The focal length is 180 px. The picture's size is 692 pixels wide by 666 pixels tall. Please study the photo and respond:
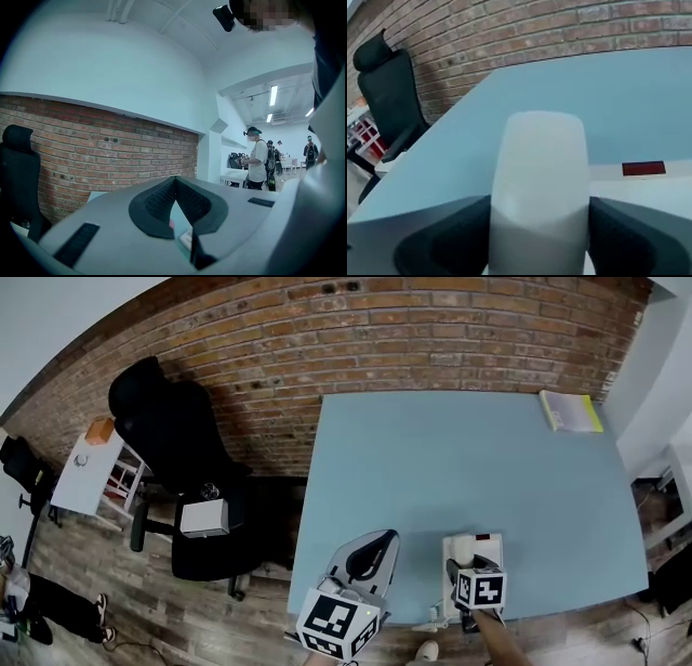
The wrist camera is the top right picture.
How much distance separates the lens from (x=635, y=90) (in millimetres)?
337

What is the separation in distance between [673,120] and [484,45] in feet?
2.505

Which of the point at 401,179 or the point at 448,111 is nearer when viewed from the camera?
the point at 401,179

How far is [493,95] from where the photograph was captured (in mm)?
550

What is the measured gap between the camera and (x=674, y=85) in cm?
29.8

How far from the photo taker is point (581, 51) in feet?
1.973

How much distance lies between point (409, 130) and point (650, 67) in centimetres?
93.4

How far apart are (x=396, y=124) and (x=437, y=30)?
61.0 cm

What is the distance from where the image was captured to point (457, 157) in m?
0.363

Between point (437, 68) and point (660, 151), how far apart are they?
3.506 feet

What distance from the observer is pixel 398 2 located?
0.733m

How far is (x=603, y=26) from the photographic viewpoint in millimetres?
506

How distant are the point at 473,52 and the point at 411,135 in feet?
1.528

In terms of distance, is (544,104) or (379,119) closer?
(544,104)

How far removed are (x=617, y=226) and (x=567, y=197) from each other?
27mm

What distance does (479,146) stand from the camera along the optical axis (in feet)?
1.209

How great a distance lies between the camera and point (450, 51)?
2.711 feet

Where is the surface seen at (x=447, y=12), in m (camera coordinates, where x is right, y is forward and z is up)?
(-0.351, 0.686, 0.558)

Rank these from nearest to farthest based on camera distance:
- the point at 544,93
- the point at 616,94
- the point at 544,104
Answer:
the point at 616,94 < the point at 544,104 < the point at 544,93

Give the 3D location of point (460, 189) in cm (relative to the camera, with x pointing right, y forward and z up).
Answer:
(-9.9, 29.6, -8.7)

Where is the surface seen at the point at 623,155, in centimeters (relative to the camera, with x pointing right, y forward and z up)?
(15.2, 23.6, -3.0)

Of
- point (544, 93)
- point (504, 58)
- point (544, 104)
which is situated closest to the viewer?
point (544, 104)

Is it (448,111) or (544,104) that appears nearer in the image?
(544,104)
